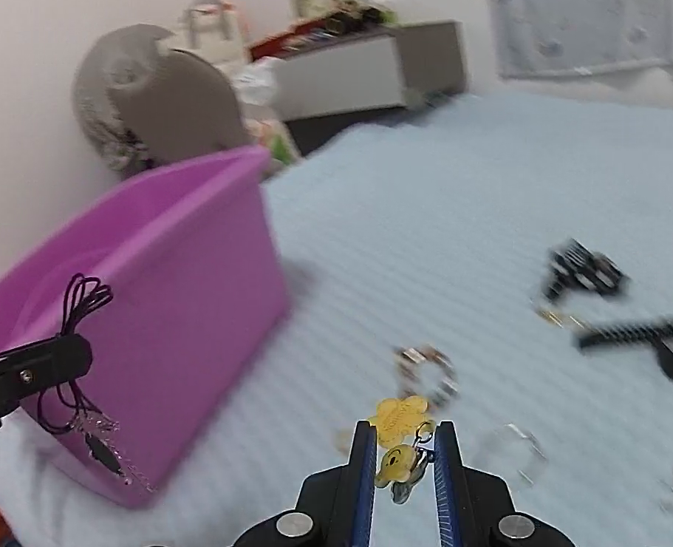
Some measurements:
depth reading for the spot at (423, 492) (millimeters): 284
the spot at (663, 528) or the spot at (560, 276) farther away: spot at (560, 276)
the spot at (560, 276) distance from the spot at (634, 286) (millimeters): 84
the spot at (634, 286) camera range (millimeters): 400
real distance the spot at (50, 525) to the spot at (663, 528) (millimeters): 520
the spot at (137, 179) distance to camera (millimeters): 568
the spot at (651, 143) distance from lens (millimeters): 732
